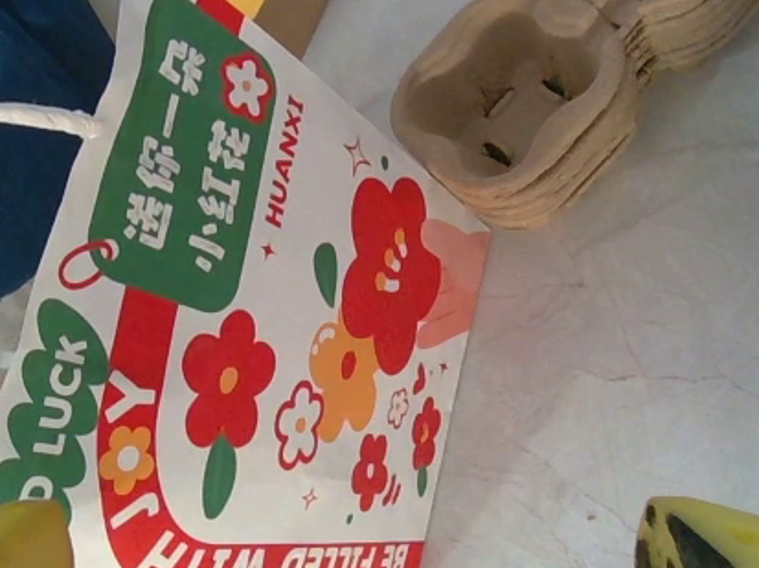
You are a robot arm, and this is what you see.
<question>What's the approach distance from the fingertips to the paper bag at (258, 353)? Answer in centimeters. Digits only.</question>
<answer>14.5</answer>
<question>how far left or right do the fingers have to go to be in line with the paper bag
Answer in centimeters. Digits only. Positive means right.</question>
<answer>-3.1</answer>
